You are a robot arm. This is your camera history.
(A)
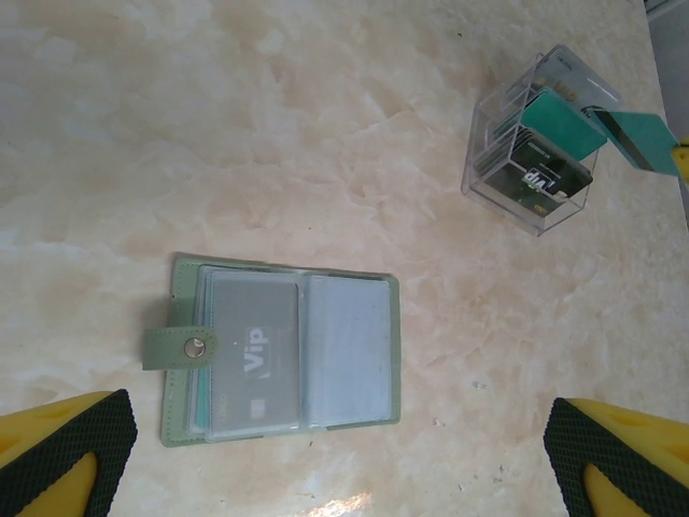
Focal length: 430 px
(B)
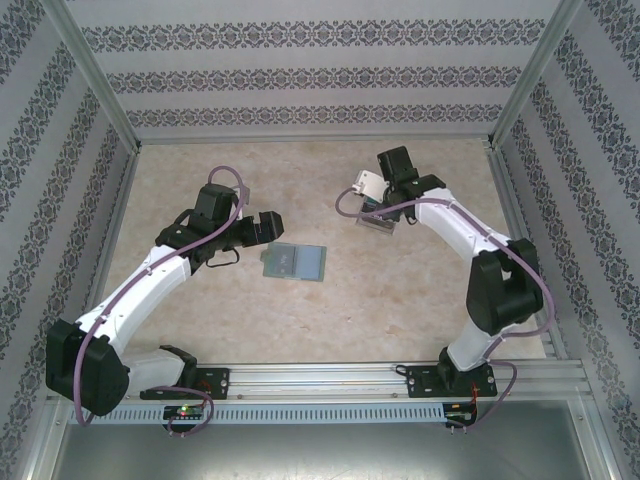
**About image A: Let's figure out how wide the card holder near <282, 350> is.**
10.5cm.

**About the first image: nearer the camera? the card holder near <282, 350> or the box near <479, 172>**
The card holder.

